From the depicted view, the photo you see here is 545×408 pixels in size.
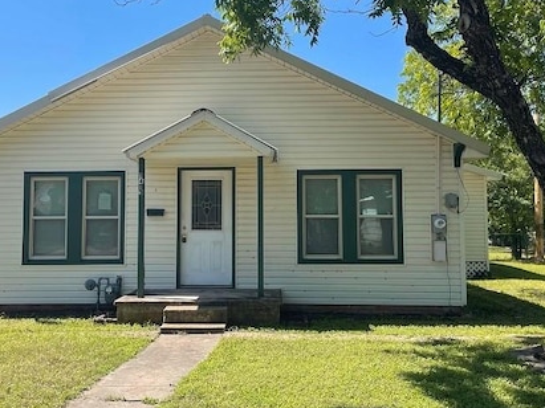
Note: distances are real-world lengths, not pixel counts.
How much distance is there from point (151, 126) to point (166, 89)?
0.73 meters

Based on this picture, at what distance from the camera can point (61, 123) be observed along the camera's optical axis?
10673mm

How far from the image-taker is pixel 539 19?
10.0m

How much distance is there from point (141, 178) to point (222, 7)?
397cm

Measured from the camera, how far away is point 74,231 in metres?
10.6

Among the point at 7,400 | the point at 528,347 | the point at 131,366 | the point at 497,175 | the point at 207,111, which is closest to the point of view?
the point at 7,400

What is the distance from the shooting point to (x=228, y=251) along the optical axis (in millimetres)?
10670

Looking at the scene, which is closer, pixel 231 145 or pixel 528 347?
pixel 528 347

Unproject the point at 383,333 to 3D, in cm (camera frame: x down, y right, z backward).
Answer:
(187, 160, -899)

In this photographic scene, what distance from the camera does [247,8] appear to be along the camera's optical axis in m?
6.57

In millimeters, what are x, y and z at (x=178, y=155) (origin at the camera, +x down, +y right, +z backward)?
(-802, -1560, -9965)

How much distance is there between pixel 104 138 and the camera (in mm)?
10706

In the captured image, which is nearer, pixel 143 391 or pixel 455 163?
pixel 143 391

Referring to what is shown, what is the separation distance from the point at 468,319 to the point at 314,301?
8.31 ft

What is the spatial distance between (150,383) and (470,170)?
1113 centimetres

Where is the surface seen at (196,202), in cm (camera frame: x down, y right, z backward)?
(-4, -134, -1073)

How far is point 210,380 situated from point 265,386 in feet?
1.92

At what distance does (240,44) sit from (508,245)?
29.1 m

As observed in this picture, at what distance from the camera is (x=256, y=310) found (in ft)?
31.1

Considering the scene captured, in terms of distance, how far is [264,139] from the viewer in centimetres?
1072

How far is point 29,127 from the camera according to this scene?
10630 mm

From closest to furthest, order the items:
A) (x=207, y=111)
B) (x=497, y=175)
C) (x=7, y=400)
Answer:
(x=7, y=400)
(x=207, y=111)
(x=497, y=175)
